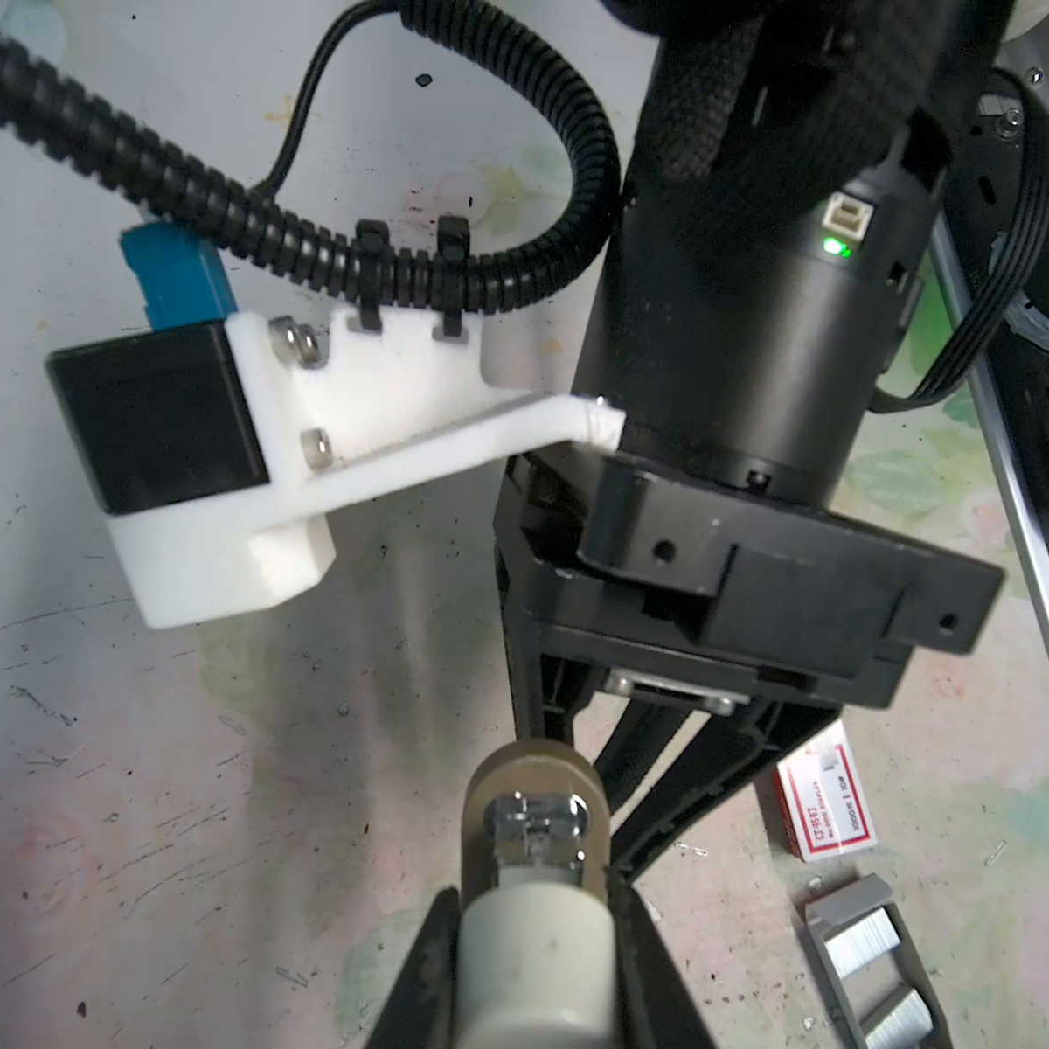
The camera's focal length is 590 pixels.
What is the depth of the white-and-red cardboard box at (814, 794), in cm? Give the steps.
Actual span ≈ 3.1 cm
Opposite edges: (780, 805), (858, 782)
Apparent span = √((858 − 780)² + (805 − 782)²) = 81 px
Depth = focal length × actual span ÷ apparent span = 590 × 3.1 ÷ 81 = 22.6 cm
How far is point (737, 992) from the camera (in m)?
0.214
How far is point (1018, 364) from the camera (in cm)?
26.9
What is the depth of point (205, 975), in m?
0.206
